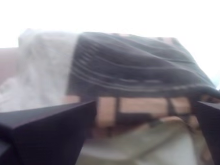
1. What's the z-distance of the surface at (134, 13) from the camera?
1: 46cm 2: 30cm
1
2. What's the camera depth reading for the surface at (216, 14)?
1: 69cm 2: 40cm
2
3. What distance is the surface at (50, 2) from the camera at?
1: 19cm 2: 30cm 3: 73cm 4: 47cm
4
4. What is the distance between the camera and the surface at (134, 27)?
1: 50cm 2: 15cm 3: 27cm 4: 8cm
1
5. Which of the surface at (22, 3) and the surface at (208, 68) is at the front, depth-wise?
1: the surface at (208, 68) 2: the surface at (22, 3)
2
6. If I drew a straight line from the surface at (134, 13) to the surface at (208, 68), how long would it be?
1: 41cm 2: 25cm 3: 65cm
1
